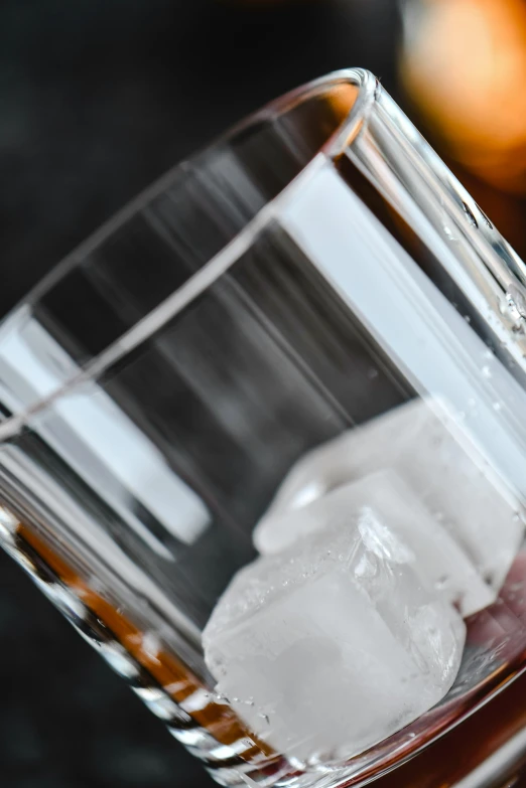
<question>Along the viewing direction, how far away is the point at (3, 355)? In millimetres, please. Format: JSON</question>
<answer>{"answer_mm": 234}</answer>
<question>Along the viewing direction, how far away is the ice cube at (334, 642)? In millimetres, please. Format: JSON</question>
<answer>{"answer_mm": 198}</answer>
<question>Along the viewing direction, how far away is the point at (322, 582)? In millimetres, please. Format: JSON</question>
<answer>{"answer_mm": 199}</answer>
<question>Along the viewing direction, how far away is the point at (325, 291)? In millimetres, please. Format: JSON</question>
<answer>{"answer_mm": 191}</answer>
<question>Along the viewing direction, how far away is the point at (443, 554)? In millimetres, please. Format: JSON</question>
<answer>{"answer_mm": 198}</answer>
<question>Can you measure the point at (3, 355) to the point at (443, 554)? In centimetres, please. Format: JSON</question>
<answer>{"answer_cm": 8.5}</answer>
